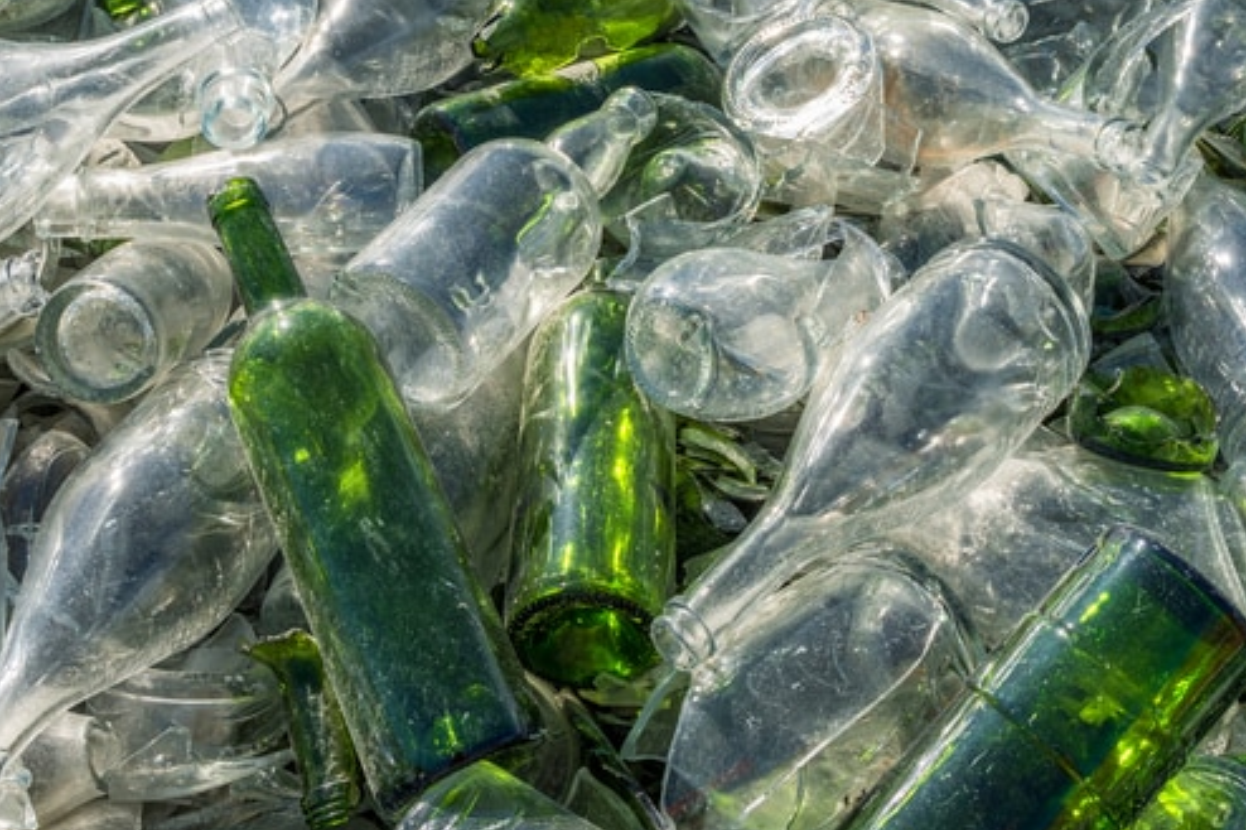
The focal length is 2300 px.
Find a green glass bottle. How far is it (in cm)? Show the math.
Position in the image: (361, 528)
Edges: (230, 180), (457, 765)
Span in the image = sqrt((457 - 230)^2 + (765 - 180)^2) = 627 px
Physical span ≈ 27.0 cm
Depth = focal length * physical span / span in the image = 2300 * 27.0 / 627 = 99.0 cm
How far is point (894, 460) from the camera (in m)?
1.063
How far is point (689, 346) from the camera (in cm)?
109.2
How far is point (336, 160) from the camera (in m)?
1.236
